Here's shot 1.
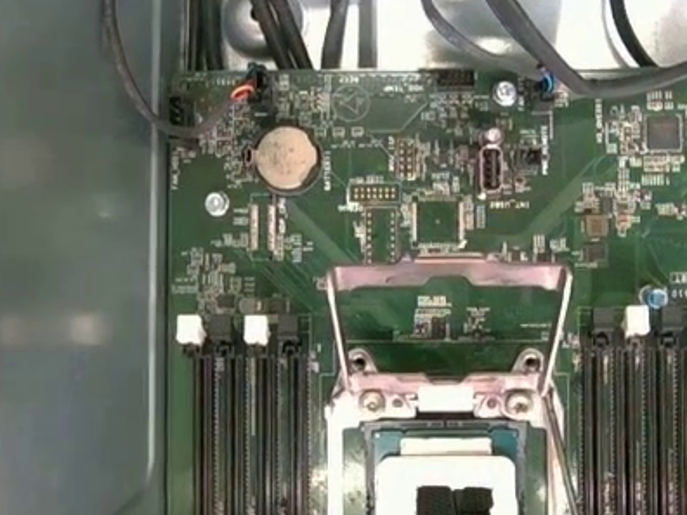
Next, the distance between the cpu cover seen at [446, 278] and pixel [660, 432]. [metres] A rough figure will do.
0.08
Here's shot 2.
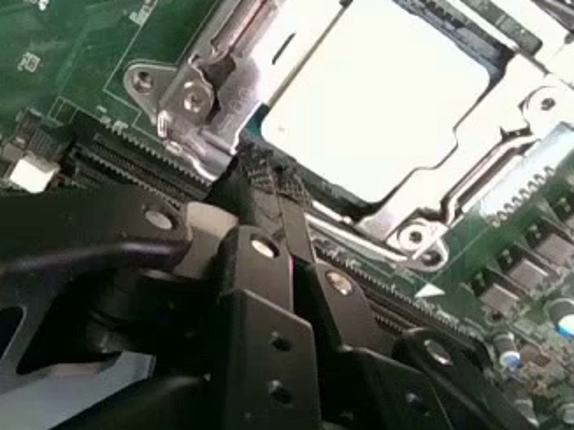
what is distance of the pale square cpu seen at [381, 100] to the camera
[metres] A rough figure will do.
0.17
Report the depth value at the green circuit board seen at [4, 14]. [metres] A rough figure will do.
0.16
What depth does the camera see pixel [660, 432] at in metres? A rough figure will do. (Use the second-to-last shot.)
0.21
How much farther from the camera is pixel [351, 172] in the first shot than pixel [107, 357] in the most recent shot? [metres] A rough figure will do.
0.12
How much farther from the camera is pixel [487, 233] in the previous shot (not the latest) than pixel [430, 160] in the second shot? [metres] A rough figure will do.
0.04
